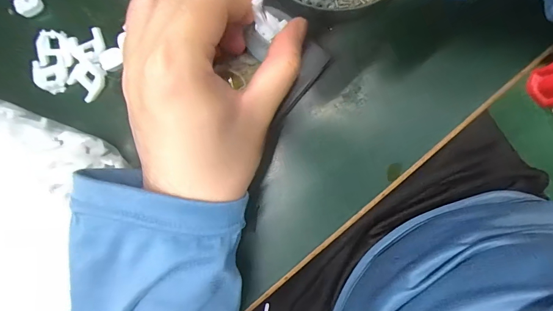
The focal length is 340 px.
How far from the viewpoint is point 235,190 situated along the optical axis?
171mm

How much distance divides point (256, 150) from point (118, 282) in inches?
4.03

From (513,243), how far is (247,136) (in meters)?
0.261

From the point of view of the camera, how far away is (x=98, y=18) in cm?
23.8

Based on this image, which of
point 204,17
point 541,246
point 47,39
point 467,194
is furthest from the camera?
point 467,194

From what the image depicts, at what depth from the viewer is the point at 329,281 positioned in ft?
1.364

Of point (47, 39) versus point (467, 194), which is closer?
point (47, 39)

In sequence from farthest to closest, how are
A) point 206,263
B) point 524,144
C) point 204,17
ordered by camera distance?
point 524,144
point 206,263
point 204,17

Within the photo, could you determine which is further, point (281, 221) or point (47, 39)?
point (281, 221)

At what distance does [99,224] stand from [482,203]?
0.377 meters

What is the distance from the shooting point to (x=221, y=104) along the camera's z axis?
6.13 inches

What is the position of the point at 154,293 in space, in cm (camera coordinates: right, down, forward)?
(-6.1, 6.9, 17.0)

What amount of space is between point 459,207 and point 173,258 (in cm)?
33.0

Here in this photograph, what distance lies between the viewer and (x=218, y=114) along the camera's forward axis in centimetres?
15.4

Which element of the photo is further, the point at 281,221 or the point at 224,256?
the point at 281,221

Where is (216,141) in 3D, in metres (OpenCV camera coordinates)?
(-0.027, -0.006, 0.155)

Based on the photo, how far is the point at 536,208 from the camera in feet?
1.144

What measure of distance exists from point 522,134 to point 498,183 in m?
0.764

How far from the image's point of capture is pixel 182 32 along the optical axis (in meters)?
0.140

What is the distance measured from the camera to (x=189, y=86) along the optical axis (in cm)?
14.1

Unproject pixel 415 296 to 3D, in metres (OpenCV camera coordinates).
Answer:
(0.122, 0.124, 0.299)

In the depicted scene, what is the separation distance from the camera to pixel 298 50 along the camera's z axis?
0.593 ft

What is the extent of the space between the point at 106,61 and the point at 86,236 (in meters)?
0.123
